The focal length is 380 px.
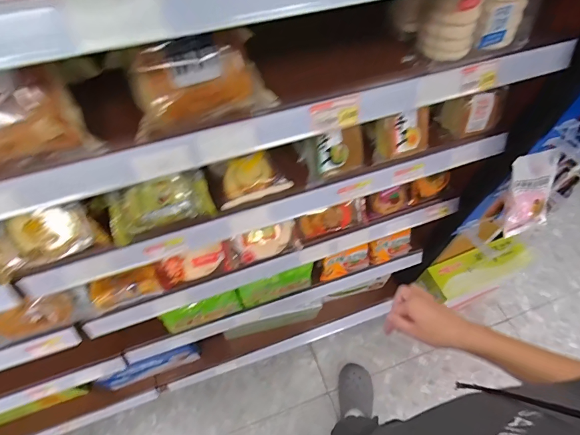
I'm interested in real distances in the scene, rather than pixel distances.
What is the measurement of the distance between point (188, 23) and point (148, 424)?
1.373m

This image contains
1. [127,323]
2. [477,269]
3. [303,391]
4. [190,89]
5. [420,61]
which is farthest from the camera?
[303,391]

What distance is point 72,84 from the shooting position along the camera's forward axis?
1.457ft

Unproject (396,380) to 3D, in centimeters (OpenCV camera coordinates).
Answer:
(40.5, 62.1, 144.2)

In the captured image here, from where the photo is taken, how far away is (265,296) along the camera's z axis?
1.034 meters

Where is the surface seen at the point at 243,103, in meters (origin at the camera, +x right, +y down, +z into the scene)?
(-0.055, -0.135, 0.450)

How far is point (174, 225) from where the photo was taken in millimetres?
591

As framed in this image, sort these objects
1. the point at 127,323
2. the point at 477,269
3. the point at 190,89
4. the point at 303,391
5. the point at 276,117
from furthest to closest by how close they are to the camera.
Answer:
the point at 303,391, the point at 477,269, the point at 127,323, the point at 276,117, the point at 190,89

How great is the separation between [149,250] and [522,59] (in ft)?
2.115

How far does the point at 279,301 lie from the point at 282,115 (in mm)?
729

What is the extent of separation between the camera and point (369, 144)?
0.697 meters

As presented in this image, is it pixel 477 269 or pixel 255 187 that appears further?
pixel 477 269

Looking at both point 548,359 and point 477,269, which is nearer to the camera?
point 548,359

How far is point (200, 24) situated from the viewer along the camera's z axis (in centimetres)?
31.9

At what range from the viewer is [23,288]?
557mm

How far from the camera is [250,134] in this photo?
474mm

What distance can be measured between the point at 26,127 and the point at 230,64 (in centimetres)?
21.3

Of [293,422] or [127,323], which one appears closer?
[127,323]

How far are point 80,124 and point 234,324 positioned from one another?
781mm

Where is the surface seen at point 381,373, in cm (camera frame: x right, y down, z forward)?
(35.1, 60.0, 145.9)

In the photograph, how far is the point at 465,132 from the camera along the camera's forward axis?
0.746m

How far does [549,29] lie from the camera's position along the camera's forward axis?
2.207ft

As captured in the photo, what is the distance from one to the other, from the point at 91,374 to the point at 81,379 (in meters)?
0.026
